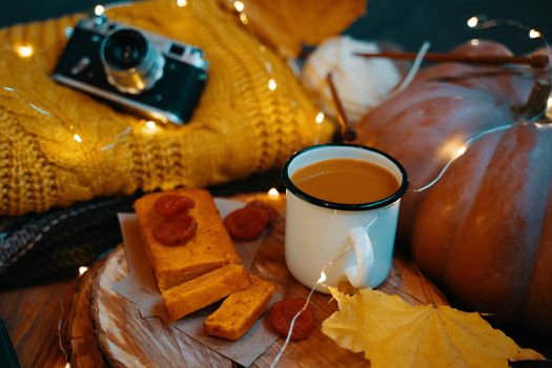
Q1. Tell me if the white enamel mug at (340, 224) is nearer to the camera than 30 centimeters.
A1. no

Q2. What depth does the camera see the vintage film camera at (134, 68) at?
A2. 70.2 centimeters.

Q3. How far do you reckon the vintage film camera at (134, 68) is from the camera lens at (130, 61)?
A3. Straight line: 0.8 centimeters.

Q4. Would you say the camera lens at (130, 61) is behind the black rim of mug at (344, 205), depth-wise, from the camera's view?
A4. yes

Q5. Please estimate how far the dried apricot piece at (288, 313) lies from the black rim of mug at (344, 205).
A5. It's about 8.6 centimeters.

